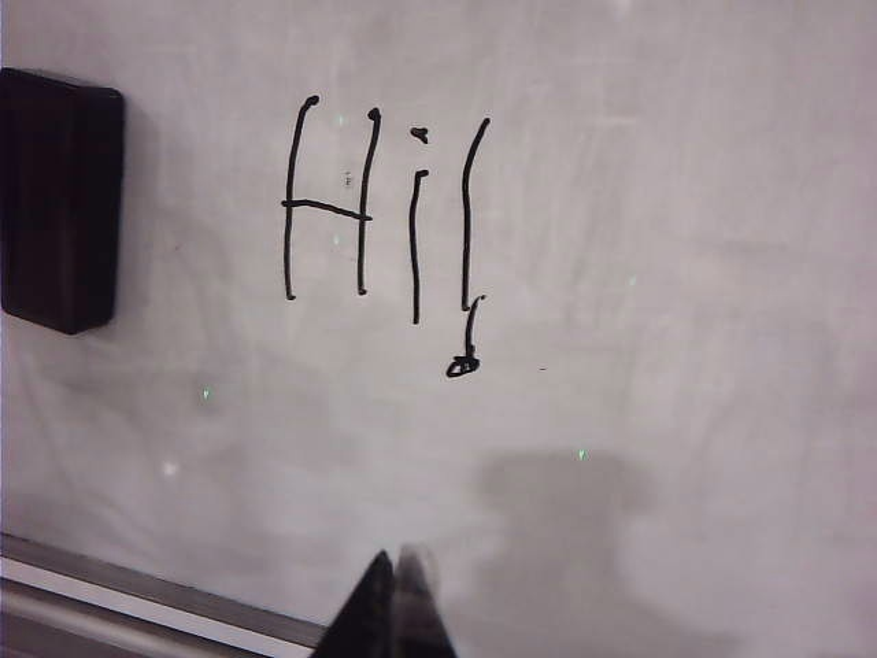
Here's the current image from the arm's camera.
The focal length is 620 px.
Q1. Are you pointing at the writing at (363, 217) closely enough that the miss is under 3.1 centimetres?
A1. No

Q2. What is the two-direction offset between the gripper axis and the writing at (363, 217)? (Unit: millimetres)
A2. 35 millimetres to the left / 28 millimetres down

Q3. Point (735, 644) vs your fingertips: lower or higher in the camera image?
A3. Lower

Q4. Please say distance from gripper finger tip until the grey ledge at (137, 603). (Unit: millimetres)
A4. Approximately 384 millimetres

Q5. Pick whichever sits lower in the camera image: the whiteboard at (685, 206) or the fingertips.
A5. The fingertips

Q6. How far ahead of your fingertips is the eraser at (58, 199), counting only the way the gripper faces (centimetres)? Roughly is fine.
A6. Approximately 22 centimetres

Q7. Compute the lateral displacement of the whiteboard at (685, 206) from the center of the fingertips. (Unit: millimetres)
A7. 105 millimetres to the right

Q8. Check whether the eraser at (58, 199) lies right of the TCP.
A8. No

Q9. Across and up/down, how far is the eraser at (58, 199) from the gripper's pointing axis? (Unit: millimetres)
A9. 180 millimetres to the left / 22 millimetres down

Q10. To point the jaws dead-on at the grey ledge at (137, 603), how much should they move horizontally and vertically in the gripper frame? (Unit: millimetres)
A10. 192 millimetres to the left / 278 millimetres down

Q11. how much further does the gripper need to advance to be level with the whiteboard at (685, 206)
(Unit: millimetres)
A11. Approximately 189 millimetres

